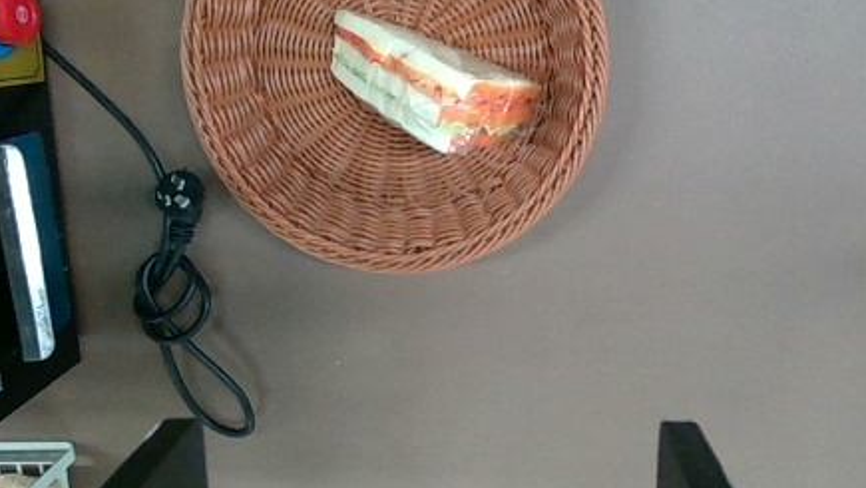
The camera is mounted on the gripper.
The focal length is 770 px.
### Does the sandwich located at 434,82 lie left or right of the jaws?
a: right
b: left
b: left

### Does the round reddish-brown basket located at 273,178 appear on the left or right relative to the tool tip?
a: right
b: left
b: left

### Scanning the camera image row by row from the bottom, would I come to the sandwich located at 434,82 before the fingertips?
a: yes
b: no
b: no

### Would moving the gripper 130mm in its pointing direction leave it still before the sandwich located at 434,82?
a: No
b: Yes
b: Yes

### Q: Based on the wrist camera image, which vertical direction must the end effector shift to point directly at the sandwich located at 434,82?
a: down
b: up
b: up

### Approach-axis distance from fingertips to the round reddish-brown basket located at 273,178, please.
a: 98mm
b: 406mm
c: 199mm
b: 406mm

